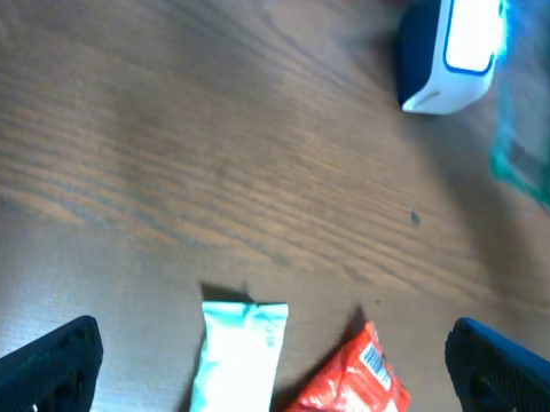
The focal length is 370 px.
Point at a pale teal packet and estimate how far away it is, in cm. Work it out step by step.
Position in the image: (244, 355)
Edge pixels: (200, 352), (278, 362)
Span in pixels = √((278 − 200)² + (362 − 352)²) = 79 px
Real span ≈ 6.6 cm
Distance = focal length × real span / span in pixels = 370 × 6.6 / 79 = 30.9 cm
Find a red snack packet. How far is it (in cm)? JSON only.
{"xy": [360, 378], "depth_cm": 34.3}
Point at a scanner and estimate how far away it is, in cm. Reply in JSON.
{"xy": [452, 52], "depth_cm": 36.9}
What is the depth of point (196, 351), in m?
0.313
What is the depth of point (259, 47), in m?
0.366
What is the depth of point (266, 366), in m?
0.309
